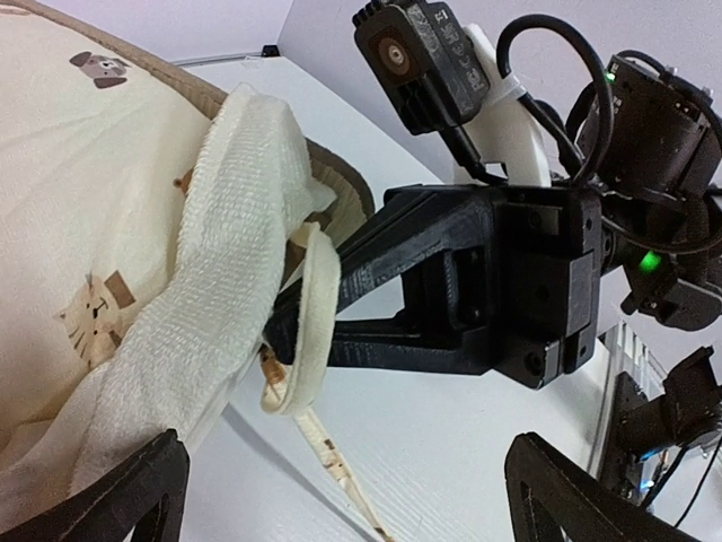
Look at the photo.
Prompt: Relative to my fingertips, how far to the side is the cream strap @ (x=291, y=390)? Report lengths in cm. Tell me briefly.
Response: 1.8cm to the left, roughly.

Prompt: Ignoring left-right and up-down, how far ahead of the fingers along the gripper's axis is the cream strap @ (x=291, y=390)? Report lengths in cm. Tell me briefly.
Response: Looks like 2.4cm.

